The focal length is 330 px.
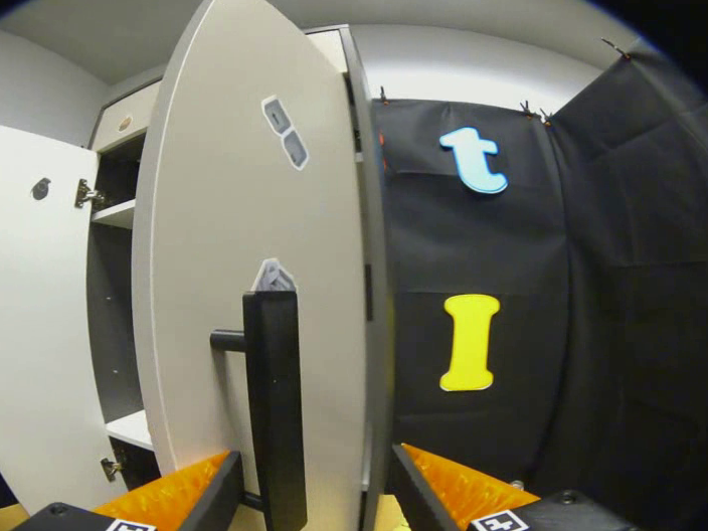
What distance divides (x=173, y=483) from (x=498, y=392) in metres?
0.925

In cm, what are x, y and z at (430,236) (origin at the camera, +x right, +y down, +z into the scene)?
(21.5, -9.4, 87.6)

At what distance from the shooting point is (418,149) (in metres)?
0.911

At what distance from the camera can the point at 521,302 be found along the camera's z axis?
2.683ft

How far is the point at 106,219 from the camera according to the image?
0.467m

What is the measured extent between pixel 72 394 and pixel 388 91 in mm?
1334

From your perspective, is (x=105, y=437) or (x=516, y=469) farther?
(x=516, y=469)

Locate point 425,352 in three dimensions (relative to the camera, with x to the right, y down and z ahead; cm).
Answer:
(20.5, 26.5, 84.1)

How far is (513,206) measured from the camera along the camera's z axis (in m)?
0.849

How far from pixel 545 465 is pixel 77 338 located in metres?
1.285

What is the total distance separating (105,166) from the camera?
1.560 ft

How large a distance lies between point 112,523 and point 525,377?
3.234 ft

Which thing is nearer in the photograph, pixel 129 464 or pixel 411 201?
pixel 129 464

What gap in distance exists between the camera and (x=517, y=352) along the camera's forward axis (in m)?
0.802

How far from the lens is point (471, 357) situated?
82.1 cm

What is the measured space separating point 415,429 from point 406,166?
877mm

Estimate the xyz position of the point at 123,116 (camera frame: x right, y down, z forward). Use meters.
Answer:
(-0.428, -0.366, 0.445)

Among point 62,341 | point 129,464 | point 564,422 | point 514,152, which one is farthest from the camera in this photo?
point 514,152

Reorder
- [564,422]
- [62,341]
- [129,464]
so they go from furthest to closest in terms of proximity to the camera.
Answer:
1. [564,422]
2. [129,464]
3. [62,341]

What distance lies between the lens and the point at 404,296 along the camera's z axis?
0.867 metres

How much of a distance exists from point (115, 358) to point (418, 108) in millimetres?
1151

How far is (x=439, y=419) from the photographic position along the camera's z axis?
0.810 meters

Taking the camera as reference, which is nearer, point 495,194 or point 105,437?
point 105,437
